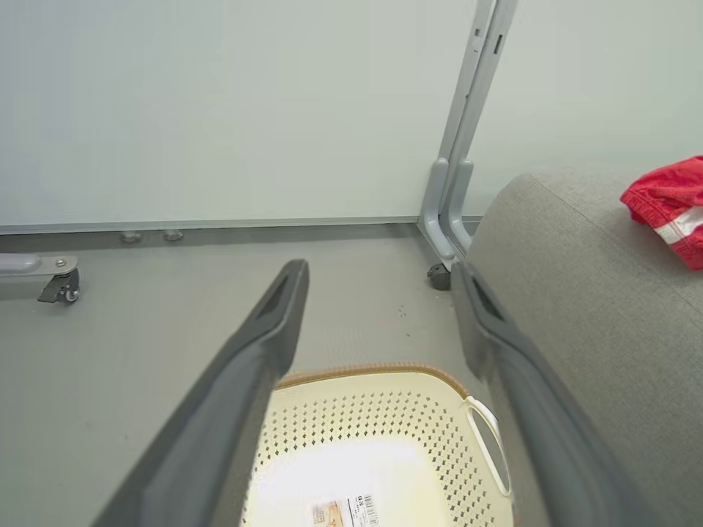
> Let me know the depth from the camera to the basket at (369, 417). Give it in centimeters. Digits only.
53.8
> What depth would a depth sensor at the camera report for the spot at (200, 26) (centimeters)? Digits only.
63.6
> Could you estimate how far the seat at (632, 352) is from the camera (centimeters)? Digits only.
40.6
